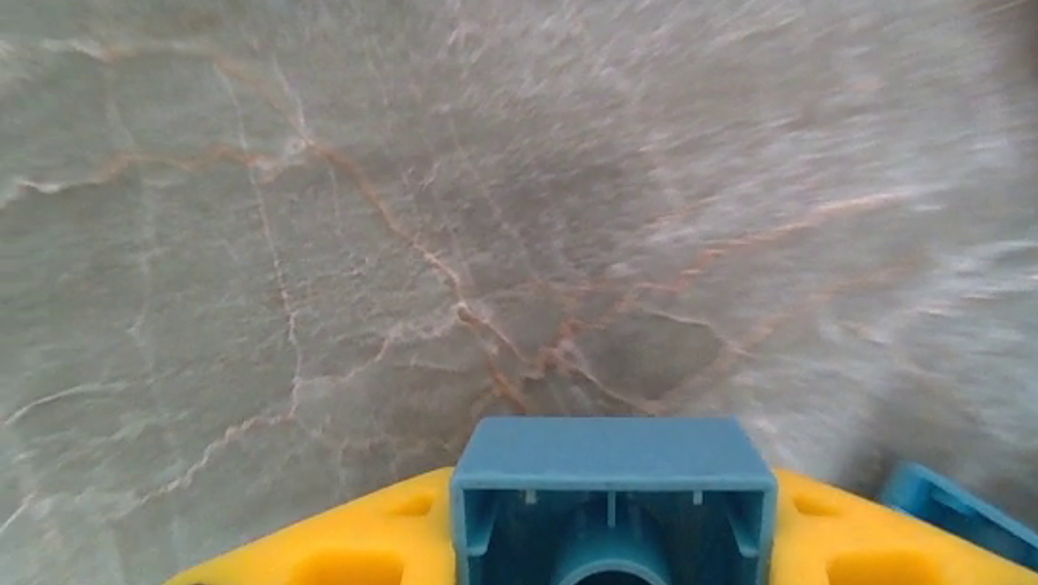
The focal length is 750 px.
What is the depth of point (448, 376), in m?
0.120
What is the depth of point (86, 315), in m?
0.115
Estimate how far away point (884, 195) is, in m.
0.126
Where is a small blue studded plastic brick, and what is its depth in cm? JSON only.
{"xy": [612, 536], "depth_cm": 7.6}
